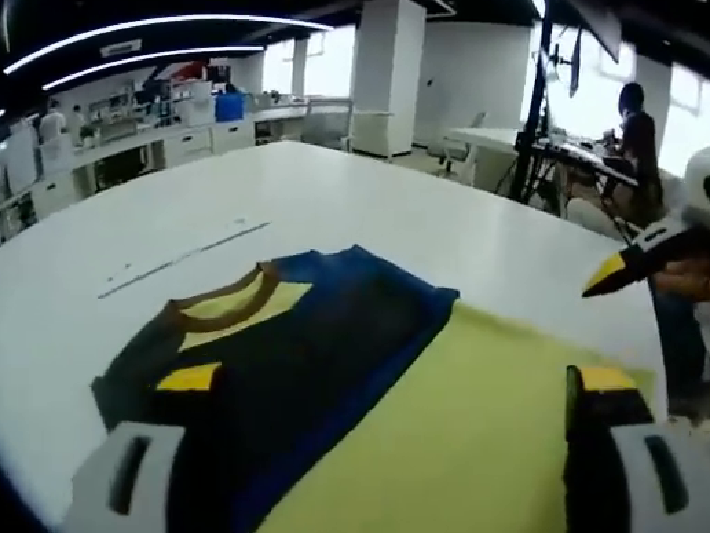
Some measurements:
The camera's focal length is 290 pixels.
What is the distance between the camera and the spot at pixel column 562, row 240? Maybe 42.7 cm.
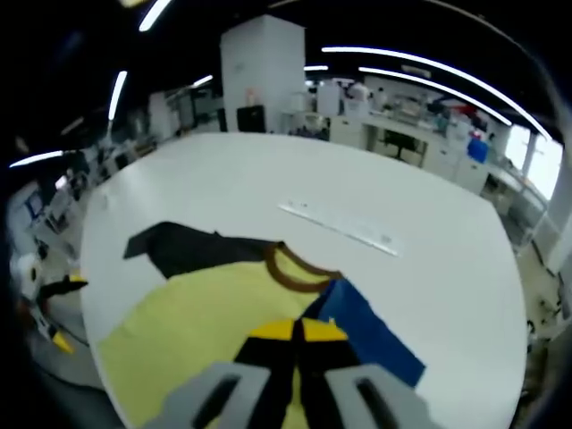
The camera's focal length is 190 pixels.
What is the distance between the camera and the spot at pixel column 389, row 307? Maybe 24.9 cm.
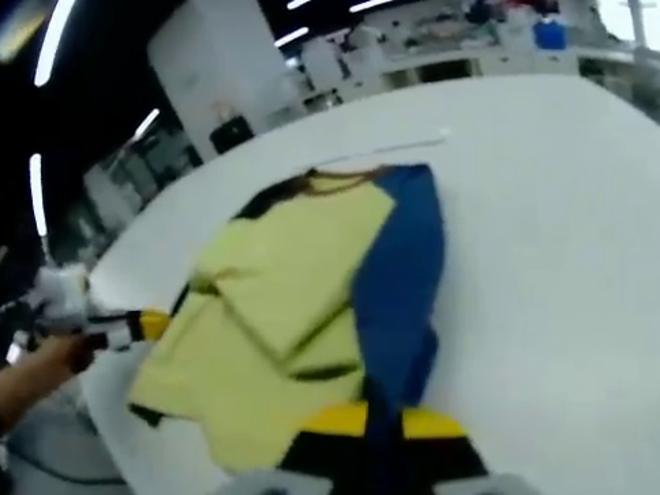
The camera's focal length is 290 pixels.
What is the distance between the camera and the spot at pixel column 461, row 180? Maybe 29.7 cm.
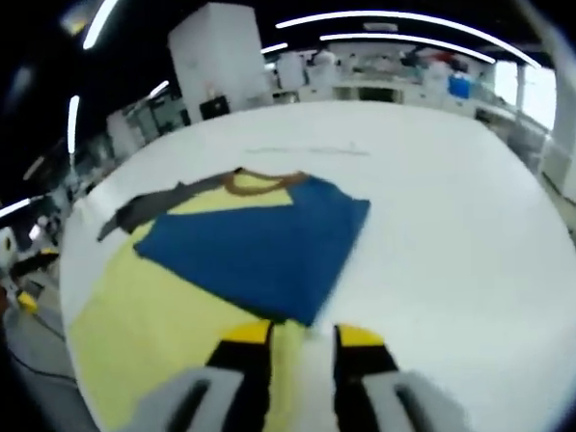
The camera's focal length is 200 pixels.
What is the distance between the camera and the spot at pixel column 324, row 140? Maybe 41.0 cm.
